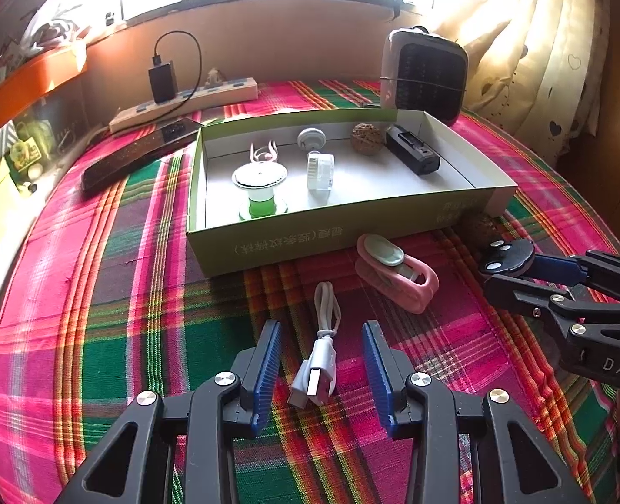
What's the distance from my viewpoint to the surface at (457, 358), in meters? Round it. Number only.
0.12
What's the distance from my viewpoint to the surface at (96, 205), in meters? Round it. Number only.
0.20
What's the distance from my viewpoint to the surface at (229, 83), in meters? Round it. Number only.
0.37
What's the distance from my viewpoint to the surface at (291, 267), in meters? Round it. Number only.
0.15
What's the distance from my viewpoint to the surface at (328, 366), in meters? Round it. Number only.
0.10
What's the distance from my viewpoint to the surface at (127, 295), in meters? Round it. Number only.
0.14
